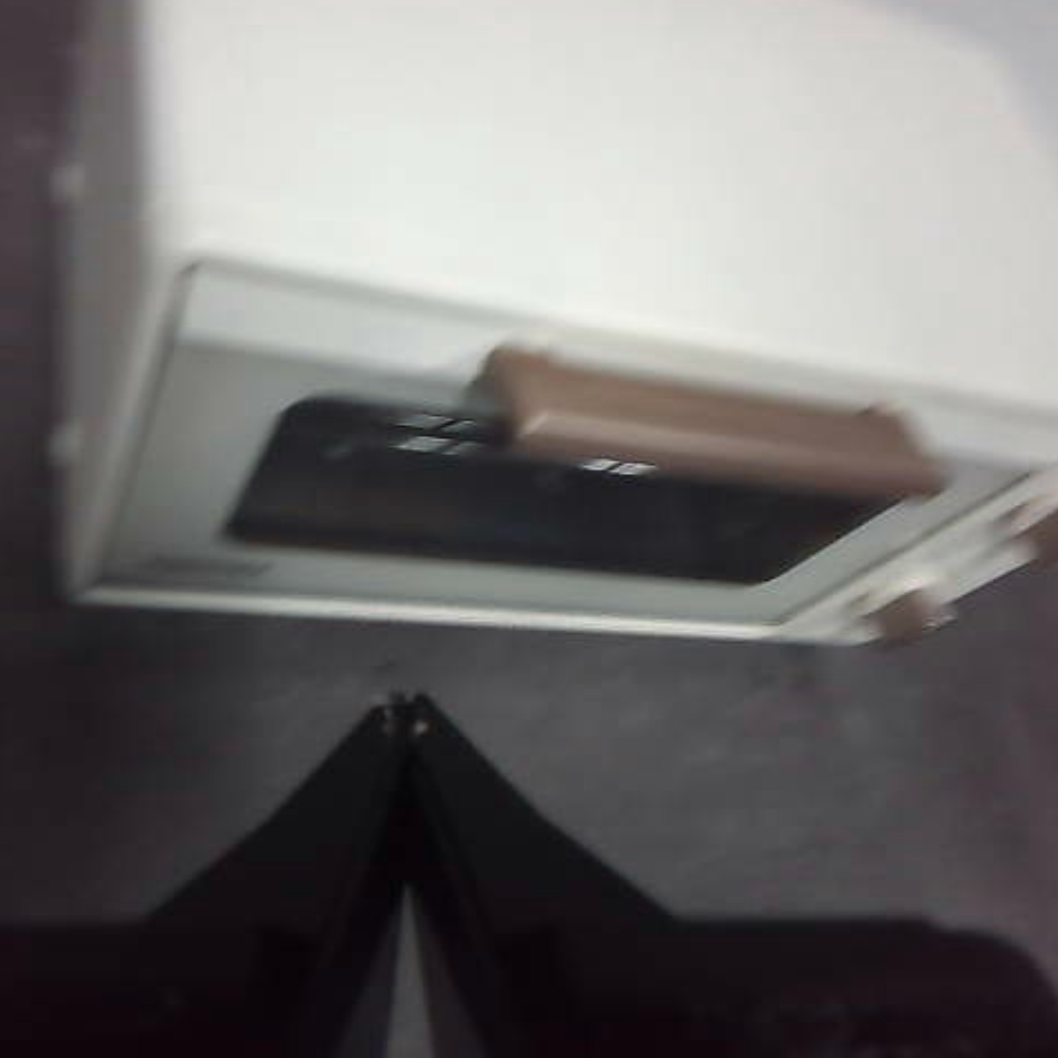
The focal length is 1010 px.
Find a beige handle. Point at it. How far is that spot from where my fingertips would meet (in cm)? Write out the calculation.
Where the fingertips would meet: pixel (412, 767), depth ≈ 12.3 cm
Beige handle: pixel (562, 410), depth ≈ 24.6 cm
Ahead = object depth − fingertip depth = 24.6 − 12.3 = 12.3 cm
Right of the fingertips ≈ 3.8 cm
Down from the fingertips ≈ -5.7 cm
Total distance = √(ahead² + right² + down²) = √(12.3² + 3.8² + (-5.7)²) = 14.1 cm
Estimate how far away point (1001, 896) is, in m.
0.480
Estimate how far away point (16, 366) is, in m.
0.415
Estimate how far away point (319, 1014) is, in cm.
7.4
